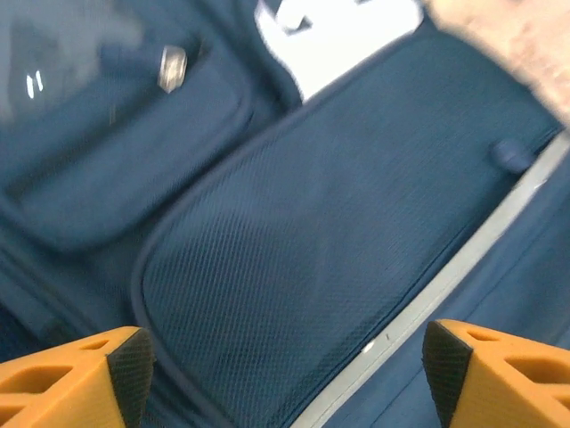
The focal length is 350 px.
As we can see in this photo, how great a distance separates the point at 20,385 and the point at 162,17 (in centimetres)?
17.7

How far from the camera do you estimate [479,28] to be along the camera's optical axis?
1.333 feet

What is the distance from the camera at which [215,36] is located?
0.182 m

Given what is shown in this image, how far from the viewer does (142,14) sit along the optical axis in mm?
179

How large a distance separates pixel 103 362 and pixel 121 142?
0.364 ft

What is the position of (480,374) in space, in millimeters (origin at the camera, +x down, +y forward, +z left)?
(31, 68, -39)

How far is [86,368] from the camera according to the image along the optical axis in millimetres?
69

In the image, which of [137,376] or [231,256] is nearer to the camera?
[137,376]

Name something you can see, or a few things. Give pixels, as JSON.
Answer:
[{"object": "mesh pocket", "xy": [294, 267]}]

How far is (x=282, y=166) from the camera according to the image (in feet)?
0.517

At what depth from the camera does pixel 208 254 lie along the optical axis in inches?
5.59

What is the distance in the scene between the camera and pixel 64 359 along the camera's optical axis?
0.240ft

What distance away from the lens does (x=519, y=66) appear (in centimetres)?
40.3

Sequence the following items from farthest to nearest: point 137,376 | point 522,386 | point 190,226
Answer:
point 190,226
point 137,376
point 522,386

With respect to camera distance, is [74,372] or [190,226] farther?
[190,226]

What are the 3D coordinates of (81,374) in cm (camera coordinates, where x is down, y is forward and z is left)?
(3.1, 6.7, 3.9)

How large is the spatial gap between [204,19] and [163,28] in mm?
22
